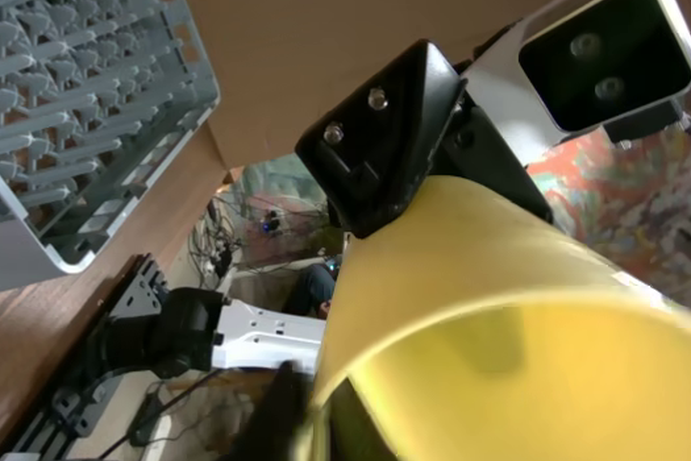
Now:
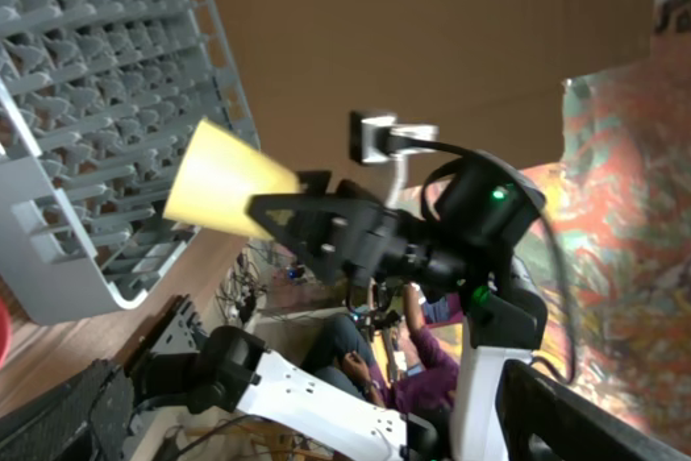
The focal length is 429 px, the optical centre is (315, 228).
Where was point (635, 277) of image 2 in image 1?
[600, 217]
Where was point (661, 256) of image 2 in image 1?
[625, 195]
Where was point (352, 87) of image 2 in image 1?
[316, 23]
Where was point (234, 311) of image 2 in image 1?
[210, 266]
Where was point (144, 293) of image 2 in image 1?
[90, 255]
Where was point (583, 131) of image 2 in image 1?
hidden
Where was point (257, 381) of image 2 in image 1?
[220, 340]
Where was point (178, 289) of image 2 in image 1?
[137, 248]
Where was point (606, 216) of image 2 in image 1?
[575, 158]
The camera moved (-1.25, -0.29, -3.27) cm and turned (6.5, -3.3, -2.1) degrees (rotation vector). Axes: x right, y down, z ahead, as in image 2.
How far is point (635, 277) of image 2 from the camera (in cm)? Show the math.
In image 1: (600, 217)
Lens distortion: small
With the camera's turn undone = (600, 217) rotated by (-6.5, 3.3, 2.1) degrees = (638, 278)
Shift in x = 638 - 635 = 3 px, too small to triangulate
Depth ~ 255.9 cm
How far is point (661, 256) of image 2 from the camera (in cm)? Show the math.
In image 1: (625, 195)
Lens distortion: small
With the camera's turn undone = (625, 195) rotated by (-6.5, 3.3, 2.1) degrees = (664, 256)
Shift in x = 664 - 661 = 3 px, too small to triangulate
Depth ~ 248.9 cm
